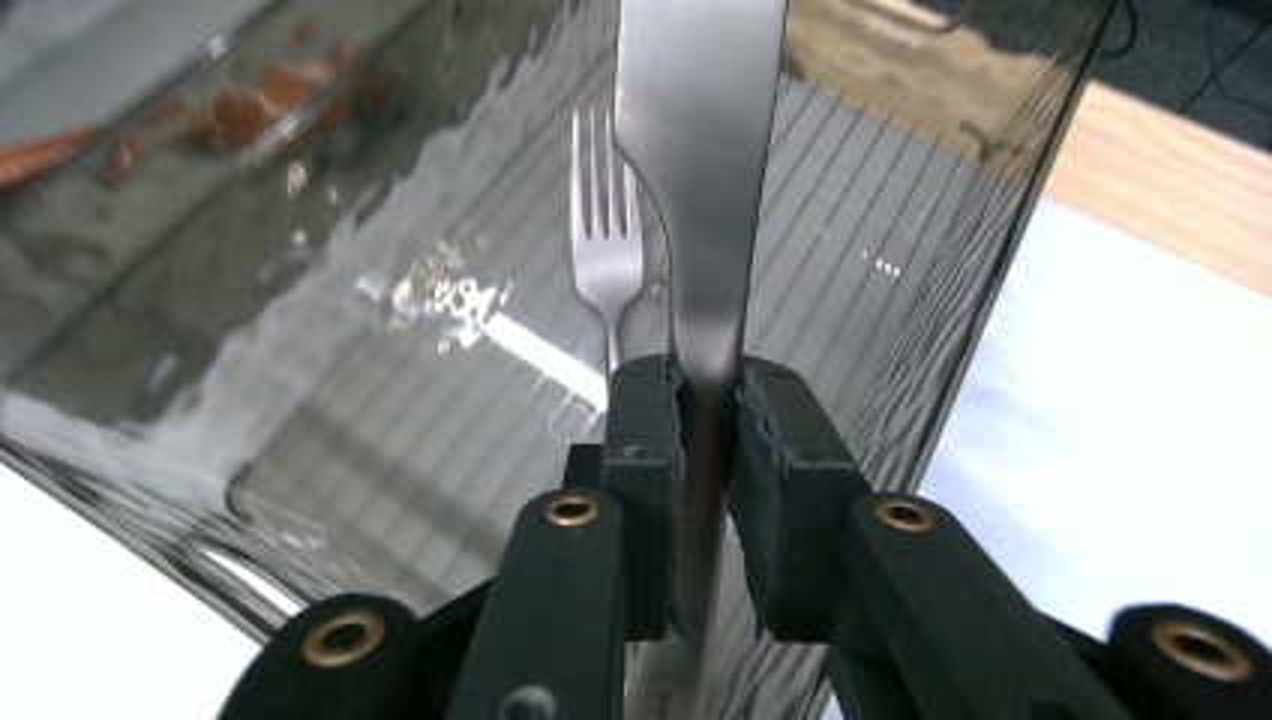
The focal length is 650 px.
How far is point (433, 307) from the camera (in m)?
0.211
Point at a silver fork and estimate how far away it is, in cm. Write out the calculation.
Position in the image: (610, 253)
Edge pixels: (571, 241), (643, 241)
Span in pixels = 643 - 571 = 72 px
Actual span ~ 2.4 cm
Distance = focal length * actual span / span in pixels = 650 * 2.4 / 72 = 21.7 cm
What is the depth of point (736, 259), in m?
0.090
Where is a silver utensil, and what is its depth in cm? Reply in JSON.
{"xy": [697, 136], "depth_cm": 8.4}
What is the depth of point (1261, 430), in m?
0.202
